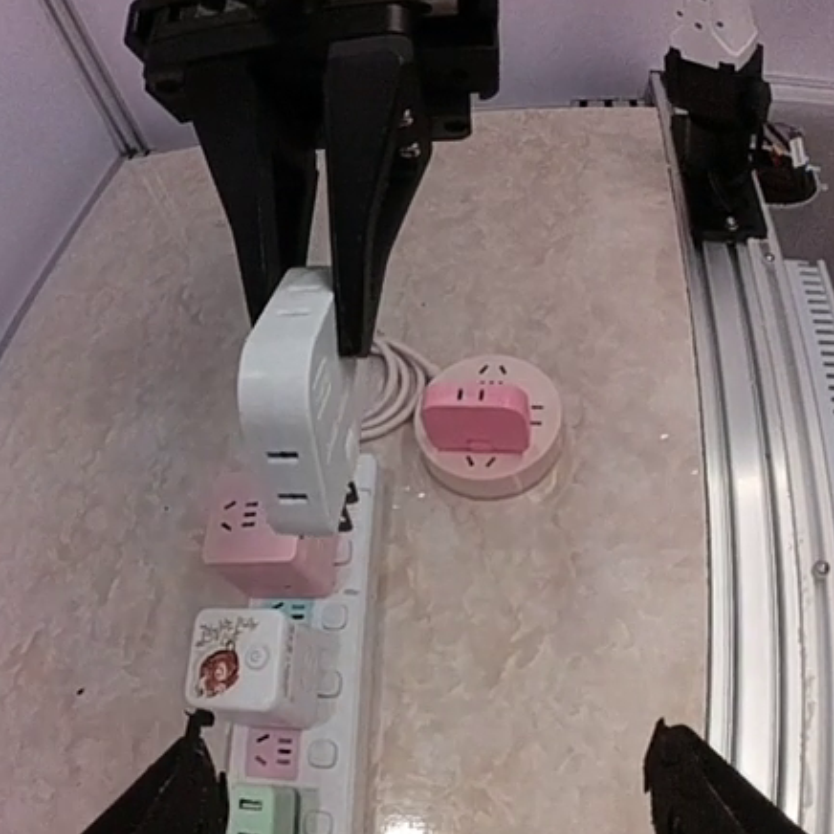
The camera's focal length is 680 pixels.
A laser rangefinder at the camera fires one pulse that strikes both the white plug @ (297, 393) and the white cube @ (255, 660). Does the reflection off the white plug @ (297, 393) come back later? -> no
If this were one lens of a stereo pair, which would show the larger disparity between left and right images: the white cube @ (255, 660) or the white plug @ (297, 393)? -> the white plug
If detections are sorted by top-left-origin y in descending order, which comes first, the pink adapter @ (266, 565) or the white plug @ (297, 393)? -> the pink adapter
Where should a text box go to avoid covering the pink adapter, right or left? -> right
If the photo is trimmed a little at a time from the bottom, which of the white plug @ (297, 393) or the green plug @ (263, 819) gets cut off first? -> the green plug
